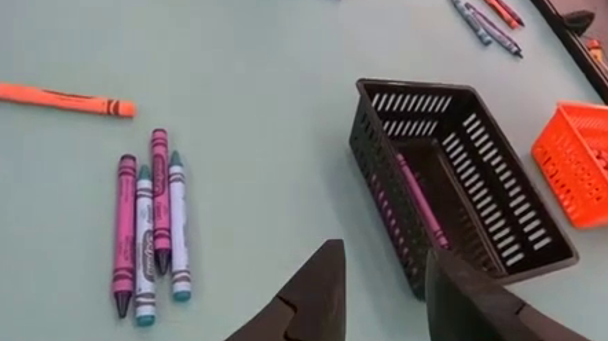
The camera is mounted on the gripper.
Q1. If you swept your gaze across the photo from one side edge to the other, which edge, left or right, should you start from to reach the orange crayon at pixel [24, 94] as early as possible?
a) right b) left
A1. b

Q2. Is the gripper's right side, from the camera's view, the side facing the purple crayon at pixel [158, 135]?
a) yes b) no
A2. b

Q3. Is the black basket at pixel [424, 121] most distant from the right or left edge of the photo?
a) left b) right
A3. a

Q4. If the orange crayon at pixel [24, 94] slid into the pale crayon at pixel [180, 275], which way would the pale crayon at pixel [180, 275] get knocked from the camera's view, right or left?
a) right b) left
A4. a

